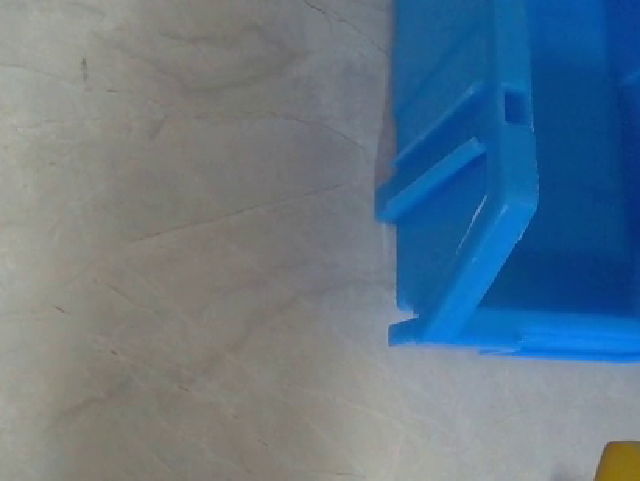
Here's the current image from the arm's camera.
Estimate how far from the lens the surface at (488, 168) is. Approximately 18.9 cm
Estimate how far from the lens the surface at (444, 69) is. Approximately 24.0 cm
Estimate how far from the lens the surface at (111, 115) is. Approximately 26.6 cm
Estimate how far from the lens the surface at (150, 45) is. Approximately 27.8 cm
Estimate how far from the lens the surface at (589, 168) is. Approximately 32.7 cm
